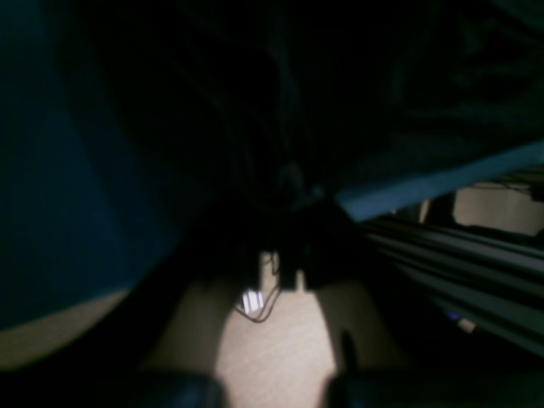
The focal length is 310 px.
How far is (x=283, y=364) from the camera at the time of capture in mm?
992

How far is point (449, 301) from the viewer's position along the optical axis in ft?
0.928

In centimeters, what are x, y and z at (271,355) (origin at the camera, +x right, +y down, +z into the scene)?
(-0.1, 48.2, 97.2)

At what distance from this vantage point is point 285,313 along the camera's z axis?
3.216 feet

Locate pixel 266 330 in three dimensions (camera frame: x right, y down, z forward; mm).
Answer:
(-17, 396, 957)

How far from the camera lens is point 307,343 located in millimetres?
1024

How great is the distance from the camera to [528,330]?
234 millimetres

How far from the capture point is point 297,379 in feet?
3.347

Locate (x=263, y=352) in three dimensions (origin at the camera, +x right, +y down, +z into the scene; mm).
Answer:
(-26, 466, 960)

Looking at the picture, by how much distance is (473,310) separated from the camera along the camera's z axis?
26.8cm

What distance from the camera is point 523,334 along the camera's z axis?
23.8 cm

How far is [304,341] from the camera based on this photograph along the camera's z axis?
3.341 feet

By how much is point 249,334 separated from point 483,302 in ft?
2.569
